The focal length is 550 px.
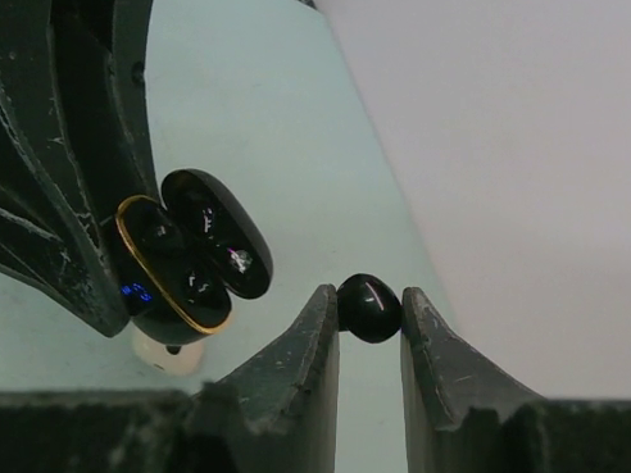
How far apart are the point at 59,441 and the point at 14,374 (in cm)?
36.7

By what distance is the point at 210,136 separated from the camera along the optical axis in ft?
1.915

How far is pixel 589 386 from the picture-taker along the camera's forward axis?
2.144 feet

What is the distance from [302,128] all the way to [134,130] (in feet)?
1.744

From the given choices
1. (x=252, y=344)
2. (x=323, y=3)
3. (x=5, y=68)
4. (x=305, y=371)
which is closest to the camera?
(x=305, y=371)

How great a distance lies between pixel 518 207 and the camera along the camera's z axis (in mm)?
712

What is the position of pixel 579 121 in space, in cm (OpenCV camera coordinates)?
(33.1, -14.5, 66.0)

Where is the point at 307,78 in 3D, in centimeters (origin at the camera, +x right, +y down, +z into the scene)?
(-1.0, -22.2, 78.1)

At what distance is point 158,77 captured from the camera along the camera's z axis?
0.568 meters

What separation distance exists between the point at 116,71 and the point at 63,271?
2.64 inches

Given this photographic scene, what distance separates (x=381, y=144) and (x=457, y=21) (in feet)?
0.689

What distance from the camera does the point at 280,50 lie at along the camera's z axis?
76.8cm

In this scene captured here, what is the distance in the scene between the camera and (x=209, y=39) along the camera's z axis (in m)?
0.662

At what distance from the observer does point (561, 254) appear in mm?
675

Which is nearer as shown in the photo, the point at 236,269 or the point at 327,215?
the point at 236,269

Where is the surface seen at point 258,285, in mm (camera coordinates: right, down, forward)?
(-20, 17, 200)

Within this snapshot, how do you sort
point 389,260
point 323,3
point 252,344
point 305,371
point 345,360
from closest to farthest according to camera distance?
point 305,371 → point 252,344 → point 345,360 → point 389,260 → point 323,3

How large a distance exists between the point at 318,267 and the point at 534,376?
33.2 centimetres

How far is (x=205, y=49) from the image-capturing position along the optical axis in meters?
0.648

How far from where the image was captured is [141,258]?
18.2 cm

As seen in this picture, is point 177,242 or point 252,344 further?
point 252,344

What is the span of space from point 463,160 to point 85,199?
0.658 m
